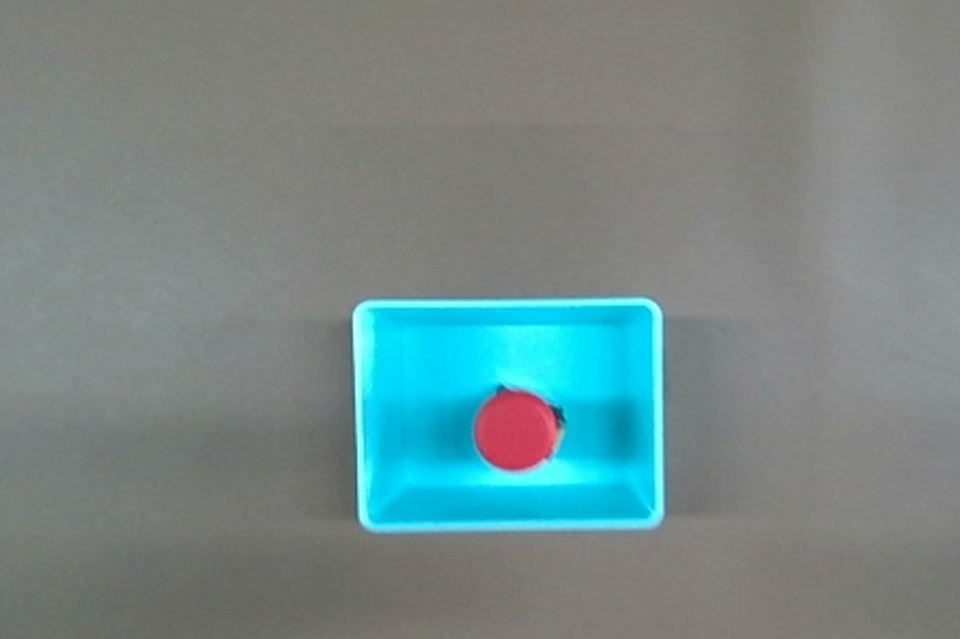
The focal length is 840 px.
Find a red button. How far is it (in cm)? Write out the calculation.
Pixel: (519, 431)
Opposite edges: (474, 430), (560, 430)
Span in the image = 560 - 474 = 86 px
Actual span ≈ 4.0 cm
Distance = focal length × actual span / span in the image = 840 × 4.0 / 86 = 39.1 cm
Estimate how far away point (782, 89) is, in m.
0.457
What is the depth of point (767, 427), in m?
0.467
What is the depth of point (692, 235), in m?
0.460
